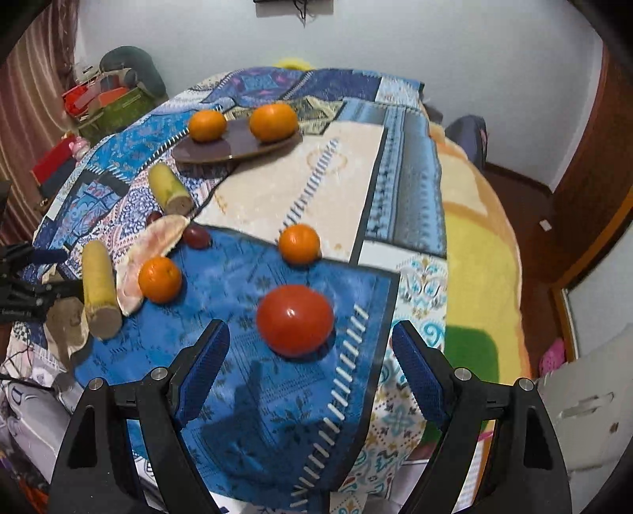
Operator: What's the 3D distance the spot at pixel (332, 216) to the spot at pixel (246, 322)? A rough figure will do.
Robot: About 13 cm.
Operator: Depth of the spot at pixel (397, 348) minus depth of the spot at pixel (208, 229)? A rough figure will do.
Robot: About -12 cm.
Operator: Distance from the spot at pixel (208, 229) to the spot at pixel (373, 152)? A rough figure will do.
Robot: About 23 cm.
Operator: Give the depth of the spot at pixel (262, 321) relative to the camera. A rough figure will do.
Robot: About 15 cm.
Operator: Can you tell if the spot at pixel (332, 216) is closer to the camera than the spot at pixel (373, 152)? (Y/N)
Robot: Y.
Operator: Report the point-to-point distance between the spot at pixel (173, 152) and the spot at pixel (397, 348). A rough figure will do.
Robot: About 36 cm.
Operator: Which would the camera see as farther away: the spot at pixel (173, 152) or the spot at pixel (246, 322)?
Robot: The spot at pixel (173, 152).
